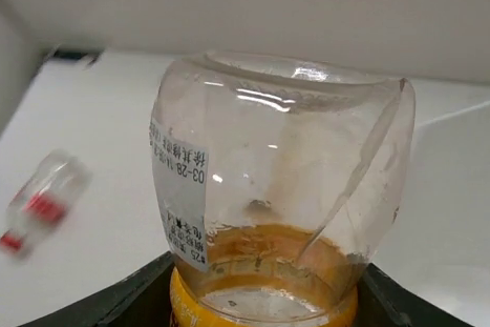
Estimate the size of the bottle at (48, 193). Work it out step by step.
Actual size ≈ 18.0 cm
Endpoints: (5, 250), (75, 159)
Apparent size = √((75 - 5)² + (250 - 159)²) = 115 px
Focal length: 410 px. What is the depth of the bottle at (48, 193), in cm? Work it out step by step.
Distance = focal length × actual size / apparent size = 410 × 18.0 / 115 = 64.2 cm
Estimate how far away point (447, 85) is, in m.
0.609
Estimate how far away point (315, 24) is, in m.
0.586
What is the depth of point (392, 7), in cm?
52.6
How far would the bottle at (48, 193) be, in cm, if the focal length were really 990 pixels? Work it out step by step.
Distance = focal length × actual size / apparent size = 990 × 18.0 / 115 = 155.0 cm
